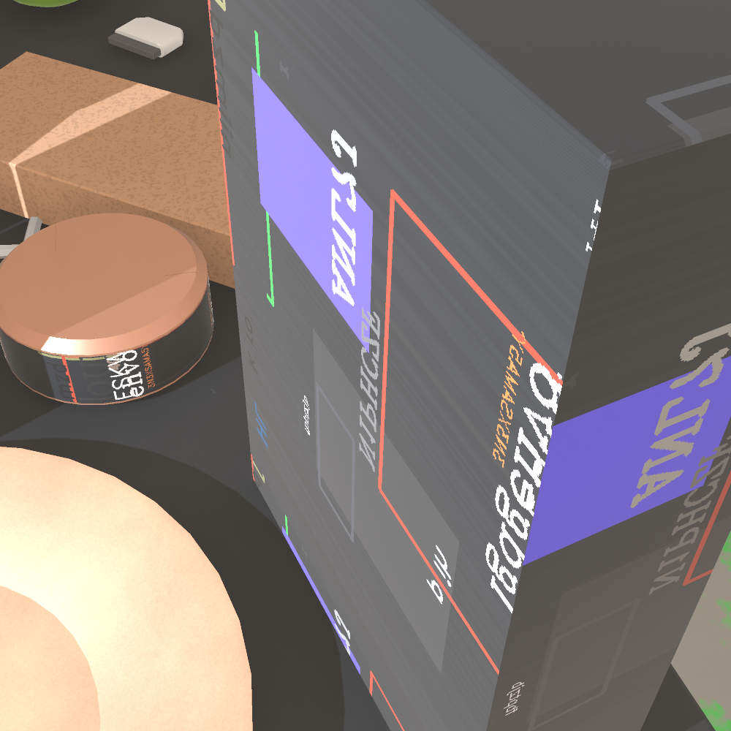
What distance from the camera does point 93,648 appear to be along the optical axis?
1.062 feet

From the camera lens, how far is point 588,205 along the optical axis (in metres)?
0.132

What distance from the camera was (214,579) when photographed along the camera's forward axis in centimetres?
32.7

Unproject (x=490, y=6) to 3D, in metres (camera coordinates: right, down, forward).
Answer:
(0.019, -0.053, 0.154)

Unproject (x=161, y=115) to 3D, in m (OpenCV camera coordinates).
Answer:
(-0.098, -0.119, 0.495)

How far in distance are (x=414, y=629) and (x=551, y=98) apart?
0.519ft

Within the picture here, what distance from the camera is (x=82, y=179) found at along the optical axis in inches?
18.00

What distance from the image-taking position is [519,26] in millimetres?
150

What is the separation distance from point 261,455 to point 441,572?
0.138 m

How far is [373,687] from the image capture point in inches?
12.31

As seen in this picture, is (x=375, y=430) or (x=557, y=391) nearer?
(x=557, y=391)

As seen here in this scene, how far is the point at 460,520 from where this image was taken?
0.677 ft

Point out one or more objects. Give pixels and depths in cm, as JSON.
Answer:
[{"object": "plug", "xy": [148, 37], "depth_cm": 59.3}]

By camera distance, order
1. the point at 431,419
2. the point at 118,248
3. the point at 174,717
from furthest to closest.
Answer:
the point at 118,248
the point at 174,717
the point at 431,419

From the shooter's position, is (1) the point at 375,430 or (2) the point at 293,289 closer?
(1) the point at 375,430

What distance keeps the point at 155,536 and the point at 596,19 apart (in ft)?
0.787

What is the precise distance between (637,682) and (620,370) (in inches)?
5.18

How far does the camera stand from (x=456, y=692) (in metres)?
0.243
